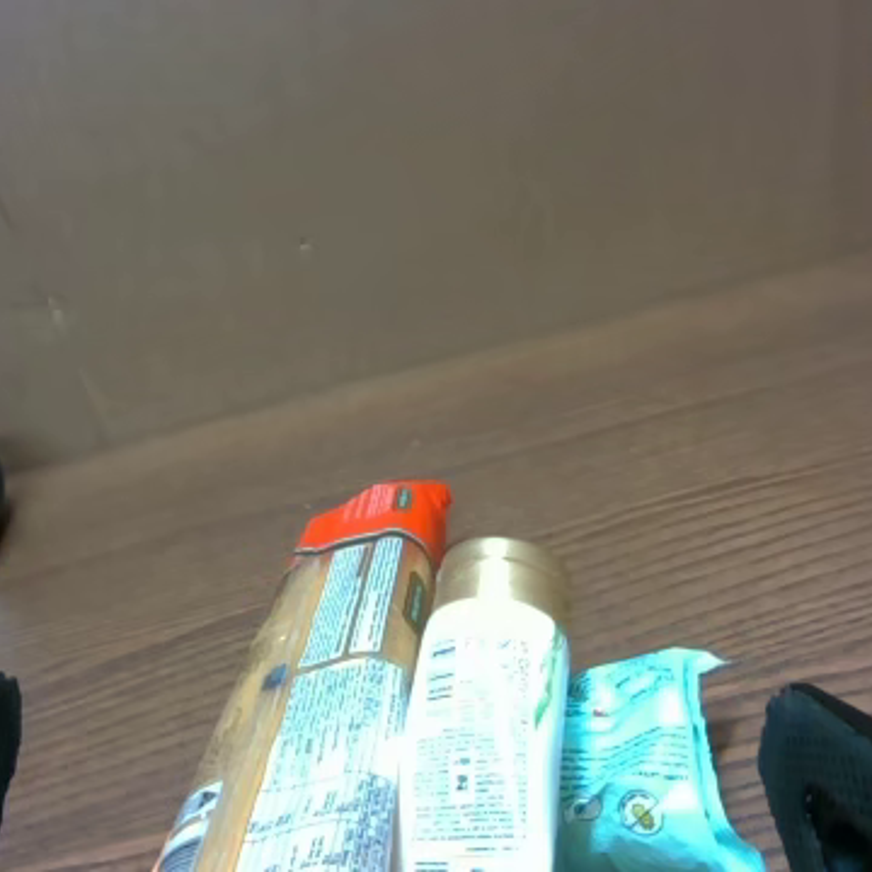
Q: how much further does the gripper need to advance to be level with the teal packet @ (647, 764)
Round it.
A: 0.10 metres
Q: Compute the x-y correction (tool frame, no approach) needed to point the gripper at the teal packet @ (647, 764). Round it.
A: Right by 0.08 metres, then down by 0.12 metres
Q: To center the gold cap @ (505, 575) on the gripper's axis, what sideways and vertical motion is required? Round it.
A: Right by 0.04 metres, then down by 0.08 metres
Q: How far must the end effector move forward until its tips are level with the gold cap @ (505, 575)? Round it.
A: 0.15 metres
